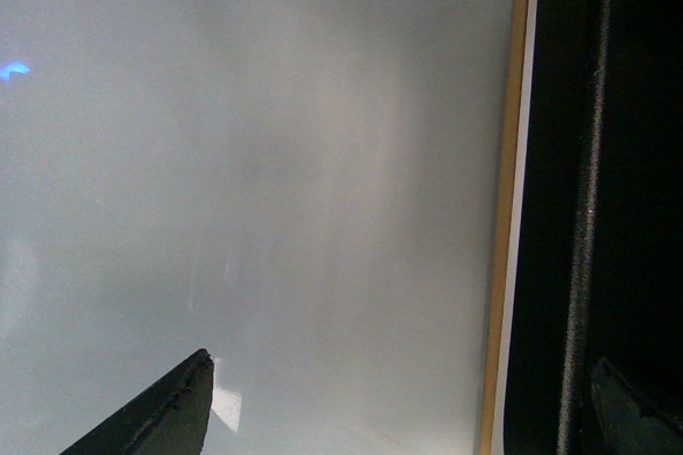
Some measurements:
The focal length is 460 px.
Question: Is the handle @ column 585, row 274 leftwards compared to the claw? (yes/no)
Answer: No

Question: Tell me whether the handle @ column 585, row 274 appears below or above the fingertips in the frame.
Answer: Above

